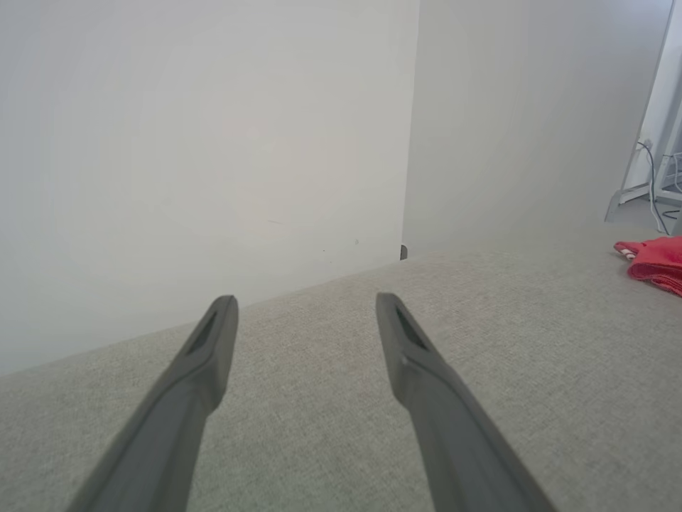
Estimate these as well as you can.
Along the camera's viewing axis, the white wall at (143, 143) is 36.4 cm out.
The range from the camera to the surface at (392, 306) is 9.7 cm.
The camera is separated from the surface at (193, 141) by 39.3 cm.
